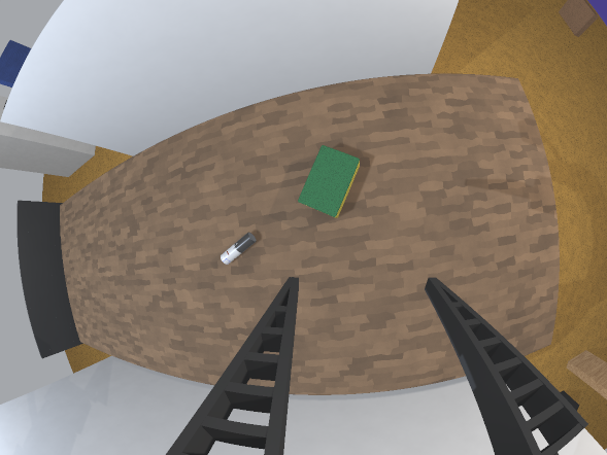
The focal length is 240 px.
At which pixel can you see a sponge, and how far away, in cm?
(329,181), 34.2 cm

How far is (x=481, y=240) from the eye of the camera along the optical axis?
0.321 metres

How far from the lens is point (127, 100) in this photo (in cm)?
63.1

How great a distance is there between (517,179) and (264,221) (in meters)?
0.470

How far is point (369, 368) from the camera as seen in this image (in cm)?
36.2

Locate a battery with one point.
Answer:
(238, 248)

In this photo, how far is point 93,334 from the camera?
0.562 meters

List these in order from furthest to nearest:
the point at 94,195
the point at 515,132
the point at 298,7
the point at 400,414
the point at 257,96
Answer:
the point at 257,96
the point at 94,195
the point at 298,7
the point at 400,414
the point at 515,132

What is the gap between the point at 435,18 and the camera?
17.33 inches

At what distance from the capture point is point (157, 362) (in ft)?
1.566

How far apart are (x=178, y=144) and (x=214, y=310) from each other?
14.11 inches

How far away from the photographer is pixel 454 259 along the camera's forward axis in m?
0.333

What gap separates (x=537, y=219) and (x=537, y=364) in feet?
5.186

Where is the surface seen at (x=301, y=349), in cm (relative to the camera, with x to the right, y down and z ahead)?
(-0.4, 21.8, 39.0)

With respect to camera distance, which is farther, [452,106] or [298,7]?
[298,7]

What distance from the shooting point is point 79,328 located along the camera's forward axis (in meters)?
0.594

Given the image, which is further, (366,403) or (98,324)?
(98,324)

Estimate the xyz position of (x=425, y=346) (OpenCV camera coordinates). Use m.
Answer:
(0.210, 0.205, 0.341)

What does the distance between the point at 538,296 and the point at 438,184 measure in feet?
1.026
